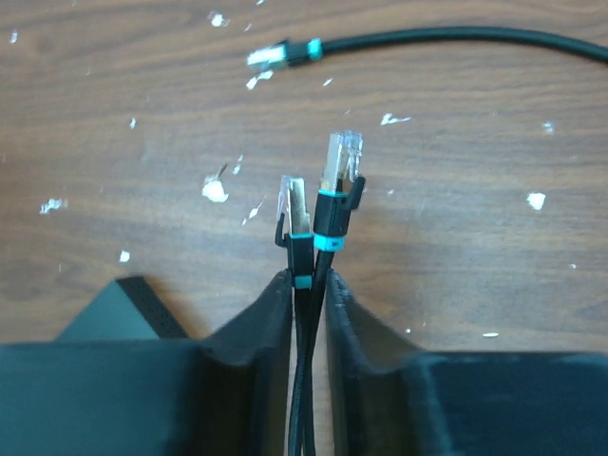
Operator: The point at column 499, row 153 is how far from the point at column 160, row 43 in m?
Robot: 0.23 m
Operator: Looking from the camera, how much further away is the point at column 160, row 43 than the point at column 135, row 432 in m?
Robot: 0.21 m more distance.
Operator: Which is the closer of the two, the point at column 282, row 278 or the point at column 72, row 221?
Robot: The point at column 282, row 278 is closest.
Operator: Let me know the depth of the point at column 294, row 80. Report lengths in m.
Robot: 0.23 m from the camera.
Operator: Which has the larger distance to the camera, the point at column 499, row 153 or the point at column 228, row 108?
Robot: The point at column 228, row 108 sits farther back.
Operator: If you stretched a string from the point at column 294, row 80 straight to the point at column 228, row 108, how long would it be in m?
Robot: About 0.05 m, straight-line.
